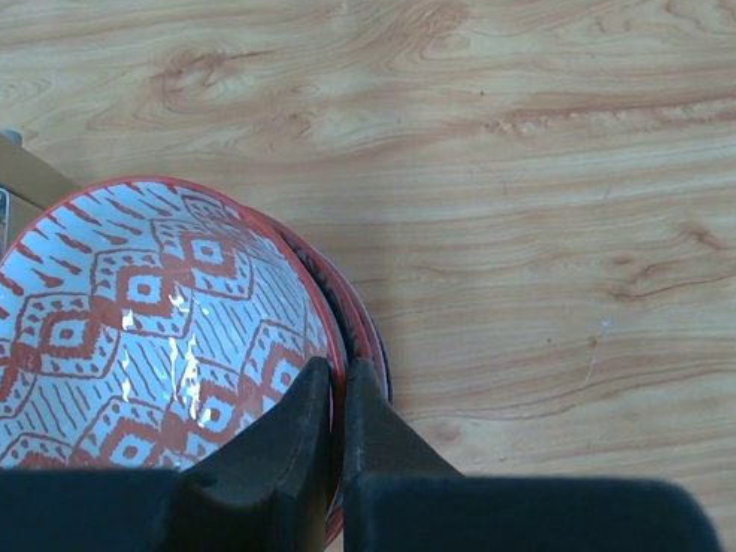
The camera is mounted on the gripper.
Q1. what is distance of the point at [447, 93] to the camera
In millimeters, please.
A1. approximately 277 mm

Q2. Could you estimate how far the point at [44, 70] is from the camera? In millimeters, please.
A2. approximately 294 mm

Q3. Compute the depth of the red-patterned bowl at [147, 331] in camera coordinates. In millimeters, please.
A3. approximately 179 mm

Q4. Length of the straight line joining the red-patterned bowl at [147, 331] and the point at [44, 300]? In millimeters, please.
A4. approximately 30 mm

